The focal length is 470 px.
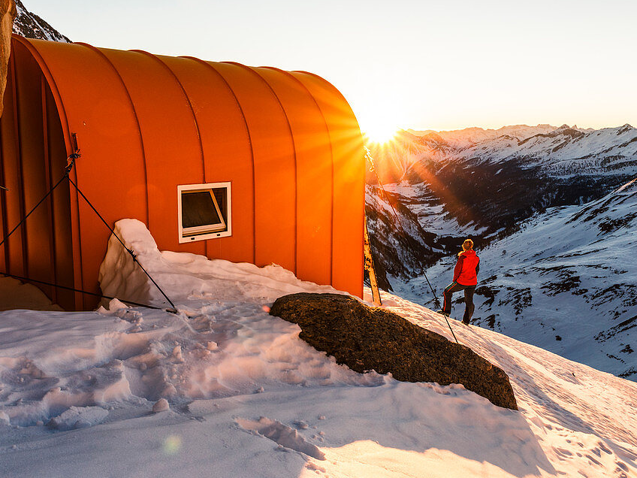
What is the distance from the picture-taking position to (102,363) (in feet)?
14.0

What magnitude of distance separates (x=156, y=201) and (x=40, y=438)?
4.71 metres

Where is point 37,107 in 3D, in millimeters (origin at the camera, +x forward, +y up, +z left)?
(7001, 1938, 4140)

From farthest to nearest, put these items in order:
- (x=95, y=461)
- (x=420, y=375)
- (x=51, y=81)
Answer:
(x=51, y=81), (x=420, y=375), (x=95, y=461)

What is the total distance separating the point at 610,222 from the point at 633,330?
34.3 metres

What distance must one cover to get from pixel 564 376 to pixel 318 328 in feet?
26.3

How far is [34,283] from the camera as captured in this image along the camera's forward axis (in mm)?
7788

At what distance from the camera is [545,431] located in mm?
5407

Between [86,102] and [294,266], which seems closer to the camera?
[86,102]

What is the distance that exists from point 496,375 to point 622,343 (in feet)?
89.9

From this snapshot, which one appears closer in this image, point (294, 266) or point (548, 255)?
point (294, 266)

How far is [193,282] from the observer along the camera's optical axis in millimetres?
6761

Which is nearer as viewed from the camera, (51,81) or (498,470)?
(498,470)

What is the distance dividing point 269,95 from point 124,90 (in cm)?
279

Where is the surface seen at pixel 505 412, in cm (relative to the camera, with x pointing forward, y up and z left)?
(523, -189, -205)

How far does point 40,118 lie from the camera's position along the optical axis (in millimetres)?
6997

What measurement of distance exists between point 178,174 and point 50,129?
1.85 m

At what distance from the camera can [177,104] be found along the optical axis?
25.0ft

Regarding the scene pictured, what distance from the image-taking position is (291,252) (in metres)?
9.15

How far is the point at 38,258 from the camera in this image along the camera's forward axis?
7556 millimetres

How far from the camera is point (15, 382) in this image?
3696 mm

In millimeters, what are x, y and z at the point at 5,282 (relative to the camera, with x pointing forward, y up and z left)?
(8036, -719, 5247)

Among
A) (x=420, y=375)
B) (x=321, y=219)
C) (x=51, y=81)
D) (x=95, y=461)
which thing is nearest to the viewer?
(x=95, y=461)
